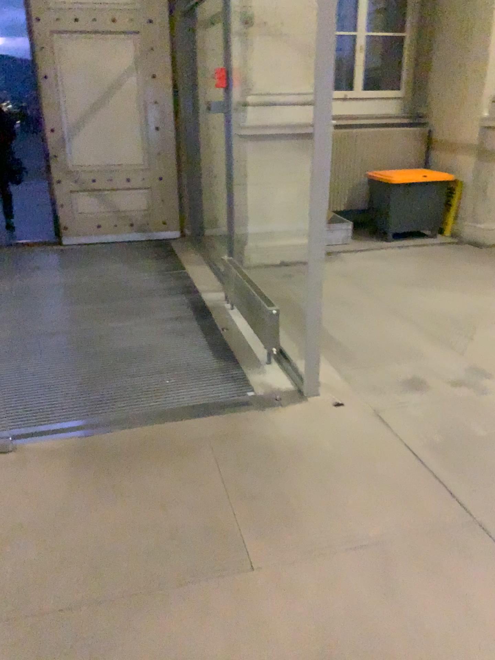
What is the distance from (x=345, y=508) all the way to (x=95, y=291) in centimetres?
316

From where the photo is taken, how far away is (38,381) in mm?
3217

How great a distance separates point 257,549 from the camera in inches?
78.7

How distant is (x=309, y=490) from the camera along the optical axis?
7.55 ft

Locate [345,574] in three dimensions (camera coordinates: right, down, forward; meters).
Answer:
(0.34, 0.86, 1.88)

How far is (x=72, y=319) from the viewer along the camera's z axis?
4098 millimetres

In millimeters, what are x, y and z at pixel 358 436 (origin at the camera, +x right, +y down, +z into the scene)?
(545, 550, 2676)

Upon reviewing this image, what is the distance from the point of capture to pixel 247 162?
499 centimetres

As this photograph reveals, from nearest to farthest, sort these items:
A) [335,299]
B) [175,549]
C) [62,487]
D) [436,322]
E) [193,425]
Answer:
1. [175,549]
2. [62,487]
3. [193,425]
4. [436,322]
5. [335,299]

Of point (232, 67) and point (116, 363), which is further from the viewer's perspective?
point (232, 67)

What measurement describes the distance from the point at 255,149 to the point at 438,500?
364cm

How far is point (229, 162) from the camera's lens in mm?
4316

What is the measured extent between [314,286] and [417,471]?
1366mm

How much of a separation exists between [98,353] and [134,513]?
158 centimetres

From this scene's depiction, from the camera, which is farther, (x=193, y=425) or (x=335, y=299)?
(x=335, y=299)

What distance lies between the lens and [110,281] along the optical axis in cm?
492

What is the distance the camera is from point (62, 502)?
2230 millimetres

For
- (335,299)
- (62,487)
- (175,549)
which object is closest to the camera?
(175,549)

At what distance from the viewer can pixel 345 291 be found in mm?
4648

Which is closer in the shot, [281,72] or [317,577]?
[317,577]

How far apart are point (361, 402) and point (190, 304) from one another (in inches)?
73.4

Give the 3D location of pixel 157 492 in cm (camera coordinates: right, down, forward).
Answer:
(-37, 71, 229)

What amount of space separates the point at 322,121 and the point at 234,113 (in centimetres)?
92
